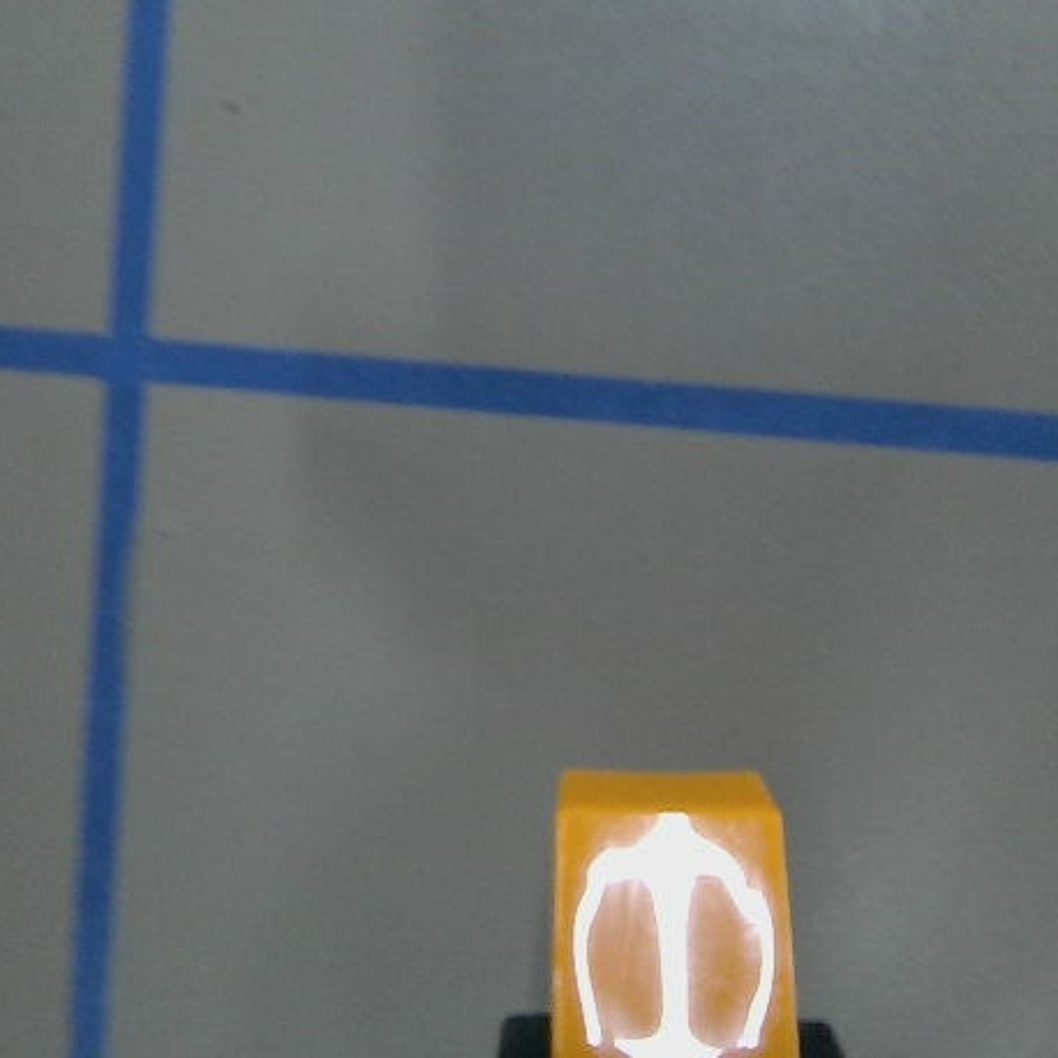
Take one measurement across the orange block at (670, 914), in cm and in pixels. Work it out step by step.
Real size: about 3.1 cm
Endpoints: (555, 914), (788, 914)
Size in pixels = 788 - 555 = 233 px
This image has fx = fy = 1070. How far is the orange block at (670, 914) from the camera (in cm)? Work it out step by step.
Depth = focal length * real size / size in pixels = 1070 * 3.1 / 233 = 14.2 cm
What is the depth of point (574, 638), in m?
0.222
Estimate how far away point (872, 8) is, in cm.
21.1
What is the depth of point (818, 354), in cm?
21.6
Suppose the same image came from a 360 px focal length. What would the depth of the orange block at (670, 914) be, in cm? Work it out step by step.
Depth = focal length * real size / size in pixels = 360 * 3.1 / 233 = 4.8 cm
